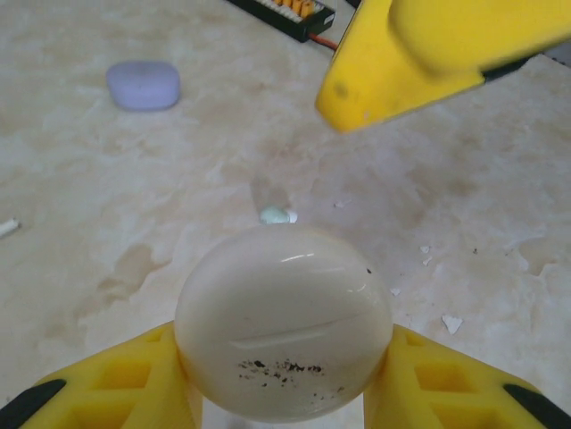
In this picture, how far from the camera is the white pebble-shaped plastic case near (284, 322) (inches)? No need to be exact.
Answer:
about 3 in
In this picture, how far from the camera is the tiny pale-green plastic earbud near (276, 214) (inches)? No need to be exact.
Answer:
about 10 in
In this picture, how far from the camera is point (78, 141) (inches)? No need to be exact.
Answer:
about 11 in
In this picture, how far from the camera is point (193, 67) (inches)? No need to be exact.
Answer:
about 14 in
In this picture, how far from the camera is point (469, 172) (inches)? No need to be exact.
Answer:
about 13 in
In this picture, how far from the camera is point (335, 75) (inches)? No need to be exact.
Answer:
about 5 in
